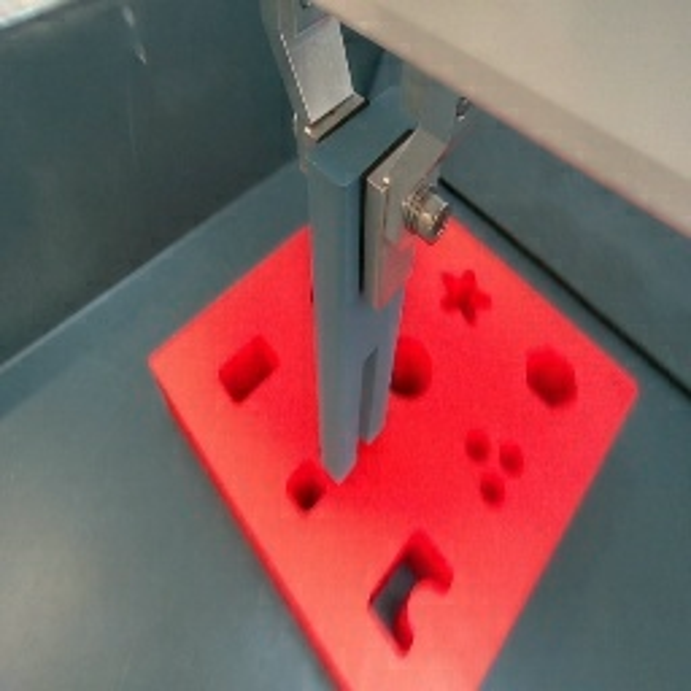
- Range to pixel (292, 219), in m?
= 0.405
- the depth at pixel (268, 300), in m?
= 0.296
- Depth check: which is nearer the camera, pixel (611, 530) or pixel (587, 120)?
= pixel (587, 120)
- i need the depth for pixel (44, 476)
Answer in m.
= 0.287
